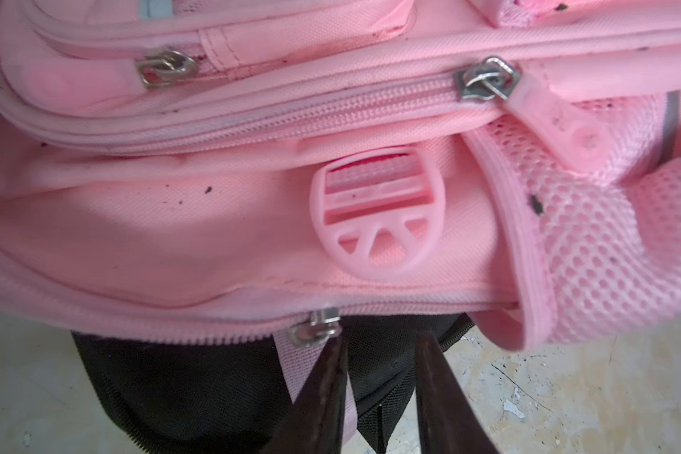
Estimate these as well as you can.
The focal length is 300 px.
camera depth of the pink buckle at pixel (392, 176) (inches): 3.3
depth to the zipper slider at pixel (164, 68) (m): 0.089
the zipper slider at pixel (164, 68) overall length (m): 0.017
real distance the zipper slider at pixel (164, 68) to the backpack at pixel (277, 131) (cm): 3.8
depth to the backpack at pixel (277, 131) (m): 0.089
